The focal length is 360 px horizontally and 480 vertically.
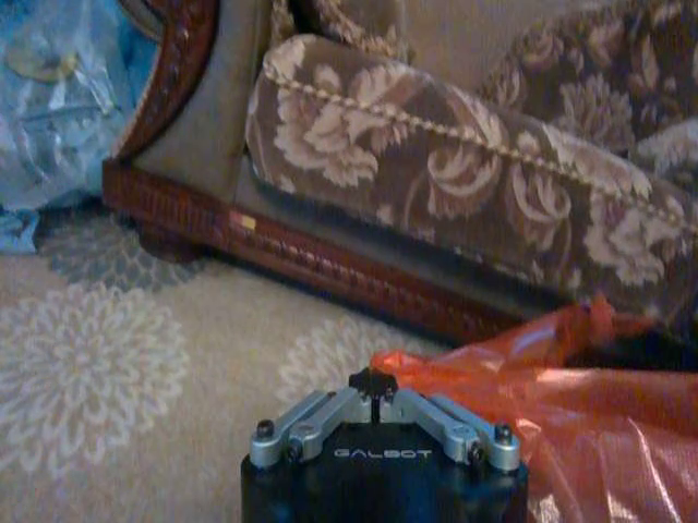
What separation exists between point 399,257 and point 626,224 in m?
0.446

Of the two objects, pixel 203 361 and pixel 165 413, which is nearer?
pixel 165 413

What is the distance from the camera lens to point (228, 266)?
2.909 feet

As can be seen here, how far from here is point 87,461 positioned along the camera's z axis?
1.651ft

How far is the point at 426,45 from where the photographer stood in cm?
133.8

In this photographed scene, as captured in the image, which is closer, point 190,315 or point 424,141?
point 424,141

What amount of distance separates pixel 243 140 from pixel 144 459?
0.460m

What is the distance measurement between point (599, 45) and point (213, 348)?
1377mm

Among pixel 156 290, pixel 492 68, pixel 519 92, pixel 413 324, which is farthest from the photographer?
pixel 492 68

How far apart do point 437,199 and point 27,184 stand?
2.586 feet

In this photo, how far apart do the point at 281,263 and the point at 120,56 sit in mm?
515

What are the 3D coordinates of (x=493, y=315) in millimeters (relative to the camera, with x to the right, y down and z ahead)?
(335, 91, 853)

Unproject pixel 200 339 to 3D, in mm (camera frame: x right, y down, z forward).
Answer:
(-309, 112, 709)

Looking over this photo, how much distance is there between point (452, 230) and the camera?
680 mm

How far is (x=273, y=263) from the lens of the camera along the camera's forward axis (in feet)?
2.643

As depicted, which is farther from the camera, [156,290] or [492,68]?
[492,68]

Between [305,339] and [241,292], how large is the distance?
7.07 inches

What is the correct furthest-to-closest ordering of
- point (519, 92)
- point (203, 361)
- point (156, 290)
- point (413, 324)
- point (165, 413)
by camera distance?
point (519, 92) > point (413, 324) > point (156, 290) > point (203, 361) > point (165, 413)

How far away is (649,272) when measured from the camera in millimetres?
706

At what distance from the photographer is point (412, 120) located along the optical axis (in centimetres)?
63.7

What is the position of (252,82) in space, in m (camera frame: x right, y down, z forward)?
(-0.196, -0.263, 0.681)

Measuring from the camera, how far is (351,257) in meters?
0.809

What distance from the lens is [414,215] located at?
672mm
